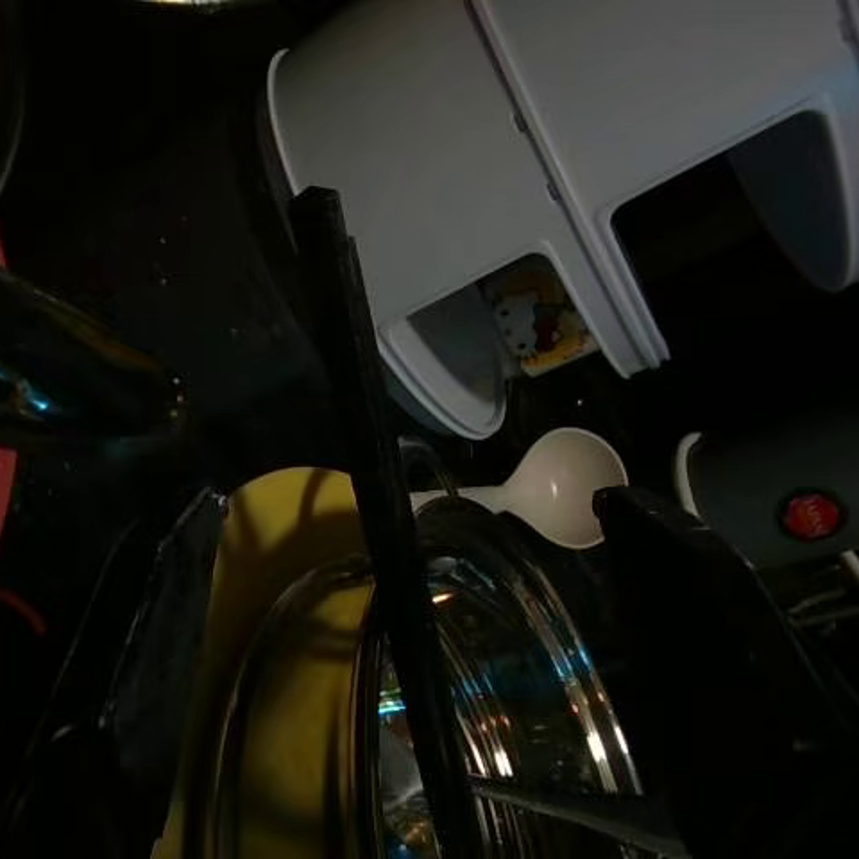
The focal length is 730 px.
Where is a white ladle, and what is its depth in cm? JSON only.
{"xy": [569, 464], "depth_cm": 44.7}
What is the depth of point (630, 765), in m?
0.24
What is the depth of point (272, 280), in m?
0.30
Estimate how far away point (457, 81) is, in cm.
28.0
